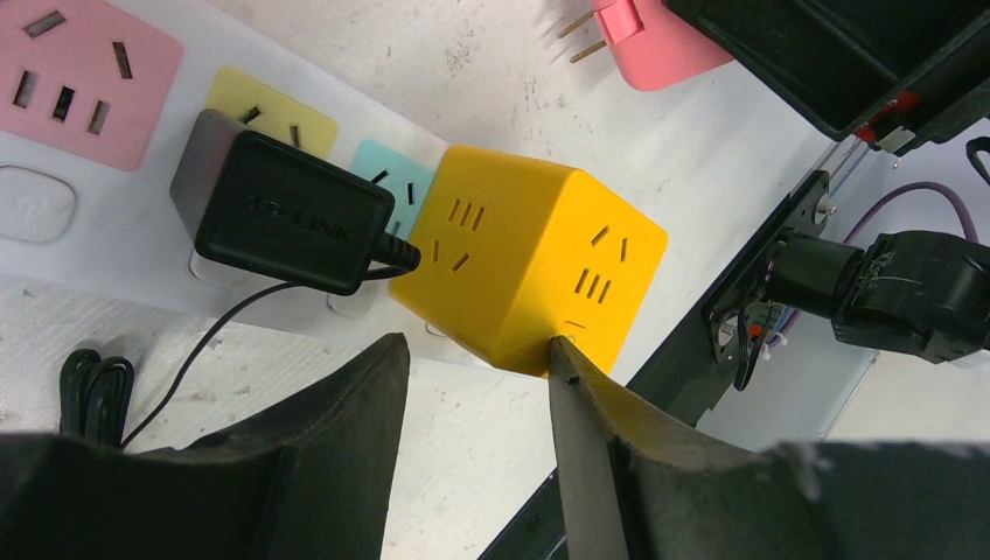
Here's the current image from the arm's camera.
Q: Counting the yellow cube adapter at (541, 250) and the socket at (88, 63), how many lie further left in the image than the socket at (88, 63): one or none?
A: None
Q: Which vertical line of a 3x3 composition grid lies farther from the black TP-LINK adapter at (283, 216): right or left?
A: Right
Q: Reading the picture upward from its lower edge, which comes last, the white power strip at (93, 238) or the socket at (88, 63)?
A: The socket
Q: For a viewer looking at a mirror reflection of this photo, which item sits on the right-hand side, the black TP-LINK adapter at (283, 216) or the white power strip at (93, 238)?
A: The white power strip
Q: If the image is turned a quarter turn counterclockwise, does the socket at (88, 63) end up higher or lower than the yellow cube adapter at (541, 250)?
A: Lower
